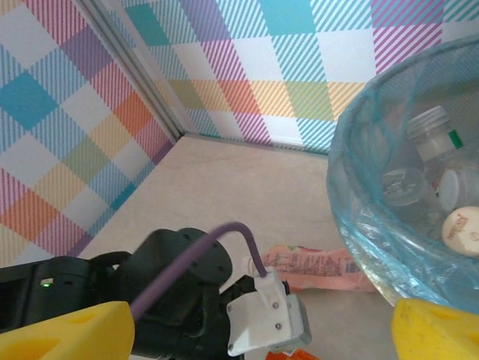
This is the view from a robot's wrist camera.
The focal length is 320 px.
[request] i need to know: does the bin located at <366, 204> go farther from the camera or closer to the camera when it's moved to the pink-label bottle?
[reply] Farther.
[request] State which way the bin located at <366, 204> must move sideways for it to be horizontally centred in the photo.
[reply] Left.
[request] Which lateral direction should the end effector move to line up with the pink-label bottle?
[reply] Right.
[request] Using the pink-label bottle as the origin, is the bin located at <366, 204> up or down along the image's vertical axis?
[reply] Up.
